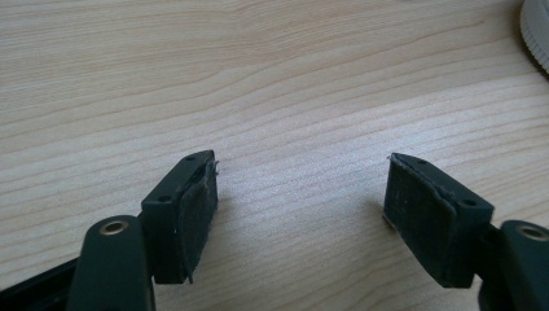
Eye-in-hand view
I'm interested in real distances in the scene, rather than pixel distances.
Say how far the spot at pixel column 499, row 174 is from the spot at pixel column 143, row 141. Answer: That's roughly 14.9 centimeters.
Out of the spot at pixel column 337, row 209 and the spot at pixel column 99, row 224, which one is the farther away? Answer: The spot at pixel column 337, row 209, it's more distant.
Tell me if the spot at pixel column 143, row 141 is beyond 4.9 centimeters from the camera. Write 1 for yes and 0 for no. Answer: 1
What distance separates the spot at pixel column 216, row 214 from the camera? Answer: Somewhere near 10.4 centimeters.
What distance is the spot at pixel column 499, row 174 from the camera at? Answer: Roughly 11.3 centimeters from the viewpoint.
